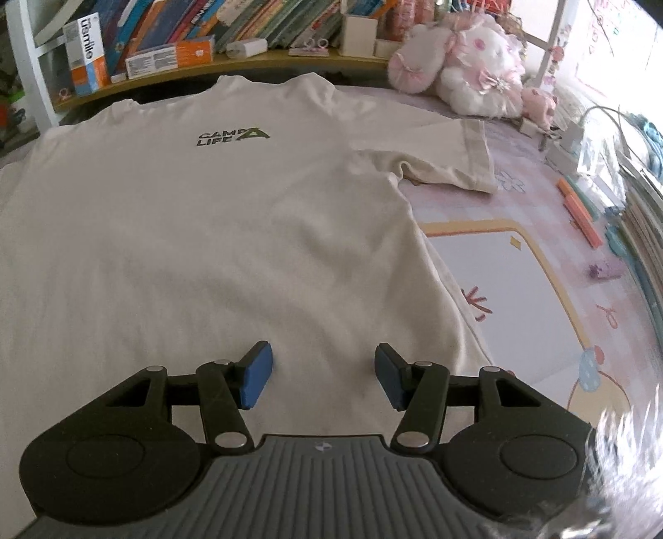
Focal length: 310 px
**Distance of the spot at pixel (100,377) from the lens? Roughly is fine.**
About 146 millimeters.

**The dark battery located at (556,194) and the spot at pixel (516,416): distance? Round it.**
No dark battery in view, so I can't say.

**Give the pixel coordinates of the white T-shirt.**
(199,232)

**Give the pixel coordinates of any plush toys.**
(468,70)

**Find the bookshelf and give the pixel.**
(232,58)

